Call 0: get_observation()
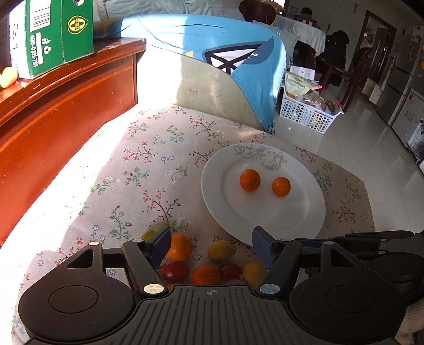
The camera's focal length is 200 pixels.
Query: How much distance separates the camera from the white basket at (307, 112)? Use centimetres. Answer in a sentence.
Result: The depth of the white basket at (307, 112) is 108.5 centimeters.
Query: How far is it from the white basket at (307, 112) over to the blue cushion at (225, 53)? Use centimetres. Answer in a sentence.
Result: The distance from the white basket at (307, 112) to the blue cushion at (225, 53) is 98.3 centimeters.
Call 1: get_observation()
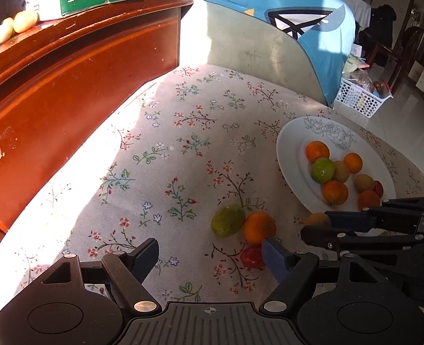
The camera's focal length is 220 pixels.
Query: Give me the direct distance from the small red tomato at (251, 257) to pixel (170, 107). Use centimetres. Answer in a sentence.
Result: The distance from the small red tomato at (251, 257) to pixel (170, 107) is 24.2 centimeters.
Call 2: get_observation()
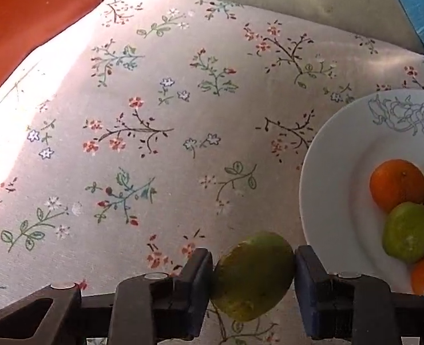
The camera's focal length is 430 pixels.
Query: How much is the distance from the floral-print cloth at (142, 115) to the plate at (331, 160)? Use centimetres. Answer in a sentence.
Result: The floral-print cloth at (142, 115) and the plate at (331, 160) sit about 12.9 centimeters from each other.
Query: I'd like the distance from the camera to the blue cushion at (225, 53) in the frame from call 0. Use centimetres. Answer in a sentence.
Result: The scene depth at the blue cushion at (225, 53) in the frame from call 0 is 31.2 centimeters.
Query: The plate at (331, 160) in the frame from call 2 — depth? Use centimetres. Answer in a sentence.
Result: The photo places the plate at (331, 160) in the frame from call 2 at a depth of 24.6 centimeters.
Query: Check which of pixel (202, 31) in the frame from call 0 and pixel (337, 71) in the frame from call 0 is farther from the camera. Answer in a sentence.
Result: Depth comparison of pixel (202, 31) in the frame from call 0 and pixel (337, 71) in the frame from call 0: the farther is pixel (337, 71) in the frame from call 0.
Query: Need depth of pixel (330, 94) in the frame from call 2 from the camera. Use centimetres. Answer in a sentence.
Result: The range from the camera to pixel (330, 94) in the frame from call 2 is 29.7 centimeters.
